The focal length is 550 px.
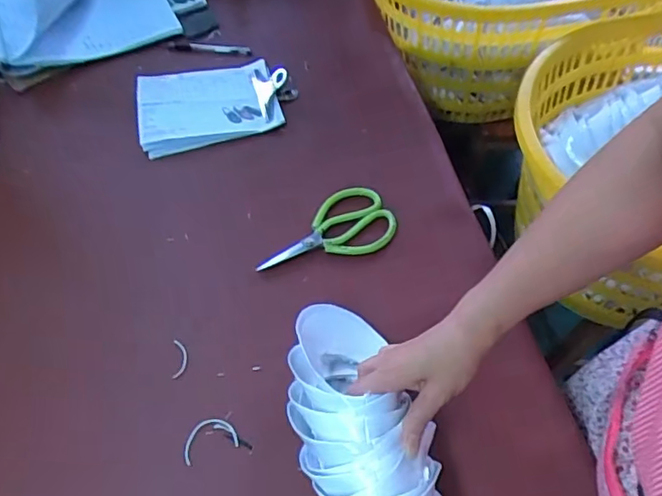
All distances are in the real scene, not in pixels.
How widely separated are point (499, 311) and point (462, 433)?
0.189m

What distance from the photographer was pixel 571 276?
44.1 cm

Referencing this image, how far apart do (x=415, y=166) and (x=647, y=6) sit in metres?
0.460

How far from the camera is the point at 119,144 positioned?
0.875 meters

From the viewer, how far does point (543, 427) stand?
589mm

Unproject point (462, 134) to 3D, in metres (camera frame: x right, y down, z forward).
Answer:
(0.301, -0.261, 1.268)

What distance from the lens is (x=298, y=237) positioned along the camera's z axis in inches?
29.17

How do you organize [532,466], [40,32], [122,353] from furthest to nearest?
[40,32]
[122,353]
[532,466]

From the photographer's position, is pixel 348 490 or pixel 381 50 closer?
pixel 348 490

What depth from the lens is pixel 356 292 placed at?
2.301ft

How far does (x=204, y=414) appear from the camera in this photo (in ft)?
2.051

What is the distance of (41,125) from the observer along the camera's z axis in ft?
3.013

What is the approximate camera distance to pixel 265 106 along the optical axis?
88.1 centimetres

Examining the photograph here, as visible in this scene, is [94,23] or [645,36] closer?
[645,36]

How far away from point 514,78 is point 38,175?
812 millimetres

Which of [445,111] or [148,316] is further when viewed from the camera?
[445,111]

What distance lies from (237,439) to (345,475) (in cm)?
16.6

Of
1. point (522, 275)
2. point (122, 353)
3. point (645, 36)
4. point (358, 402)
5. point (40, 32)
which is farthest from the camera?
point (40, 32)

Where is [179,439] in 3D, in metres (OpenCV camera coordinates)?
(-0.169, 0.213, 0.616)

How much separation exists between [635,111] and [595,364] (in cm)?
35.2

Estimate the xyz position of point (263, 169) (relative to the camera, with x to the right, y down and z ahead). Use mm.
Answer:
(-100, -118, 825)

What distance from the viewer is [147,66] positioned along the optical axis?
1.013 meters

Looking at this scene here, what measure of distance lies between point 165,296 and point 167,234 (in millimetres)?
98
